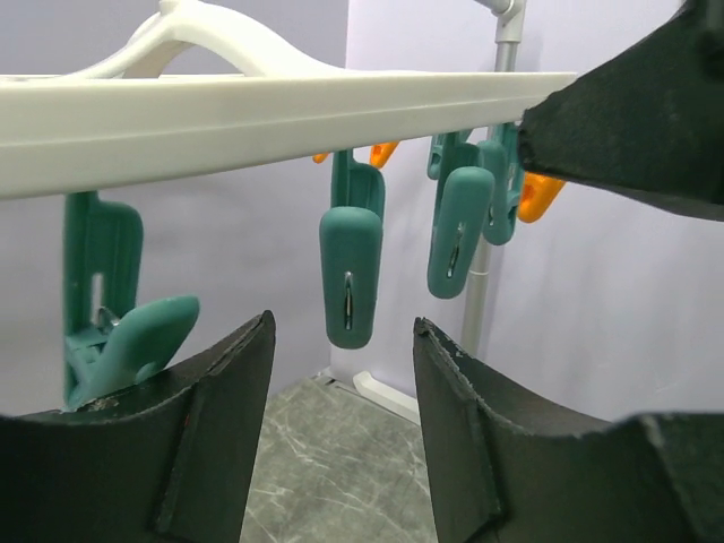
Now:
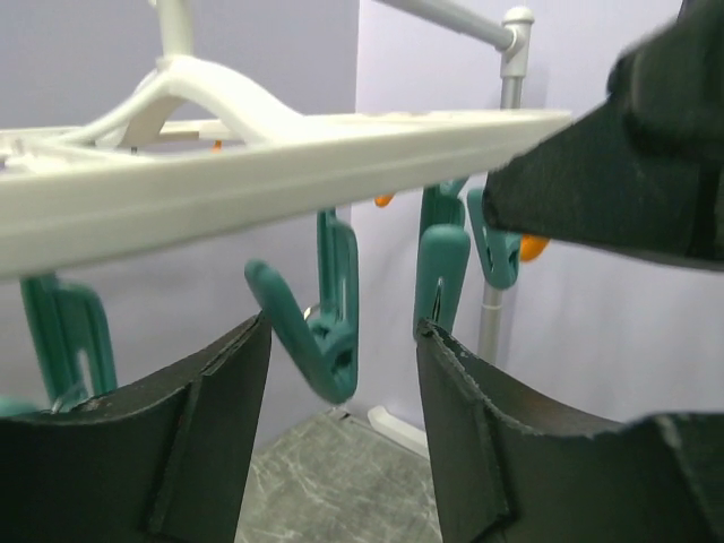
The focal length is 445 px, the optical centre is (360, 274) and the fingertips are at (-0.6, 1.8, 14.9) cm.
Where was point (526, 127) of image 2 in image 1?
[541, 81]
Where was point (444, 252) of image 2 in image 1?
[469, 194]
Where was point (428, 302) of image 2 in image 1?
[446, 248]
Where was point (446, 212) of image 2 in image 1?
[464, 160]
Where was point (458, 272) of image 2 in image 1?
[480, 215]
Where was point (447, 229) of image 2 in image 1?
[473, 170]
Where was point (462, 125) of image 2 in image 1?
[480, 74]
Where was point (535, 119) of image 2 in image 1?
[548, 74]
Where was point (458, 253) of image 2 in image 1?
[484, 195]
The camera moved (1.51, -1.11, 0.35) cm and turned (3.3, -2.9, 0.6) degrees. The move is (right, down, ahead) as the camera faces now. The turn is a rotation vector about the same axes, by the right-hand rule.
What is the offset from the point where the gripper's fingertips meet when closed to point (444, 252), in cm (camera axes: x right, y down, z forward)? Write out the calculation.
Match in image 1: (469, 194)
Lens distortion: small
Corrected for the turn = (469, 194) rotated by (-3.3, 2.9, -0.6) degrees = (491, 218)
Shift in x = 491 - 444 = 47 px
Pixels from centre = 491 - 360 = 131 px
Depth = (focal length · move right - pixels from centre · move ahead) / shift = (445 · 1.51 - 131 · 0.35) / 47 = (671.95 - 45.85) / 47 = 626.1 / 47 = 13.3 cm
Right of the camera = (x - centre x) · depth / focal length = (444 - 360) · 13.3 / 445 = 2.5 cm
Down from the camera = (y - centre y) · depth / focal length = (252 - 274) · 13.3 / 445 = -0.7 cm
Offset = (right, down, depth) - fingertips = (2.5, -0.7, 13.3) - (-0.6, 1.8, 14.9) = (3.1, -2.5, -1.6) cm
Between the fingers? no
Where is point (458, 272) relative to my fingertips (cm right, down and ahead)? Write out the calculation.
Match in image 1: (480, 215)
Lens distortion: small
Corrected for the turn = (480, 215) rotated by (-3.3, 2.9, -0.6) degrees = (503, 239)
Shift in x = 503 - 458 = 45 px
Pixels from centre = 503 - 360 = 143 px
Depth = (focal length · move right - pixels from centre · move ahead) / shift = (445 · 1.51 - 143 · 0.35) / 45 = (671.95 - 50.05) / 45 = 621.9 / 45 = 13.8 cm
Right of the camera = (x - centre x) · depth / focal length = (458 - 360) · 13.8 / 445 = 3.0 cm
Down from the camera = (y - centre y) · depth / focal length = (272 - 274) · 13.8 / 445 = -0.1 cm
Offset = (right, down, depth) - fingertips = (3.0, -0.1, 13.8) - (-0.6, 1.8, 14.9) = (3.6, -1.9, -1.1) cm
Between the fingers? no
